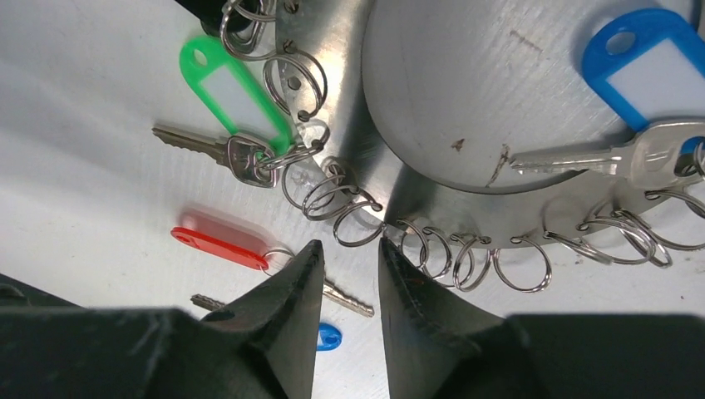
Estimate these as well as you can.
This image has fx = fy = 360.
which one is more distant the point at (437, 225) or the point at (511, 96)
the point at (437, 225)
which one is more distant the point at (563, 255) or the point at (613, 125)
the point at (563, 255)
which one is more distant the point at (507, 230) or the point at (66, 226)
the point at (66, 226)
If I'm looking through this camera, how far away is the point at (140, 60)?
12.8 centimetres
